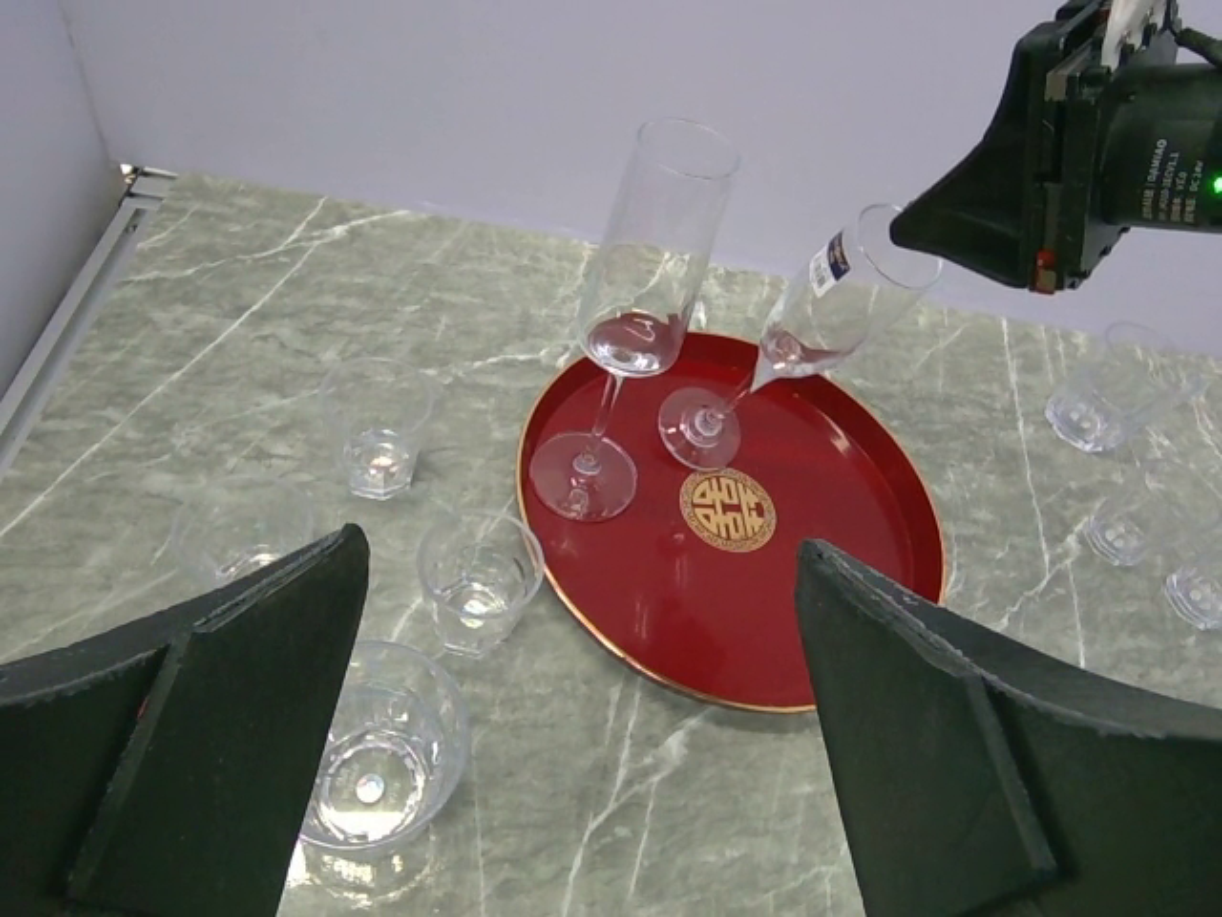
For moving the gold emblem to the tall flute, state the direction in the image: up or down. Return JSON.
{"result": "up"}

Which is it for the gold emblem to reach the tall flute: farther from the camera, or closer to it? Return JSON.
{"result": "closer"}

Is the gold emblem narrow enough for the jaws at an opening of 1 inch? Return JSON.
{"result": false}

